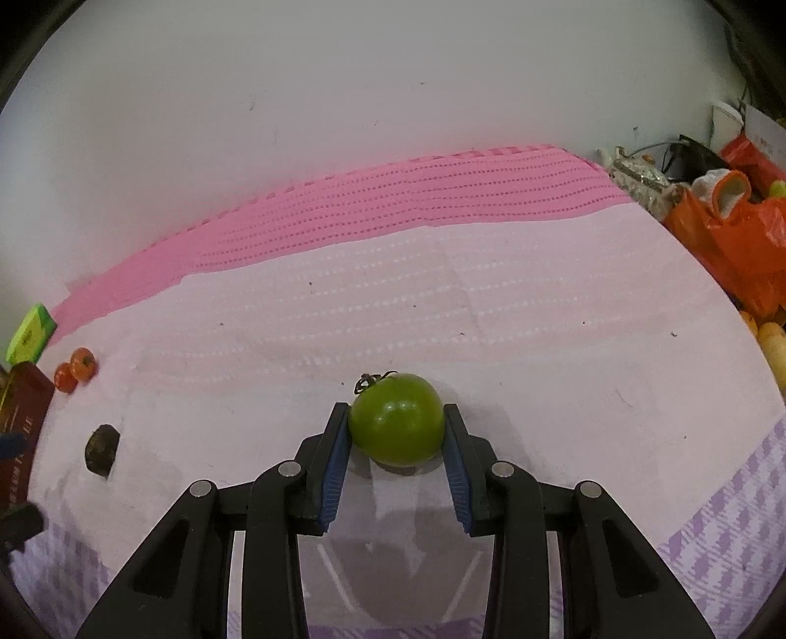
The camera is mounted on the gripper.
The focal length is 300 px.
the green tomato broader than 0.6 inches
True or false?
True
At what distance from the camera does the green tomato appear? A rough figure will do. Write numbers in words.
Four inches
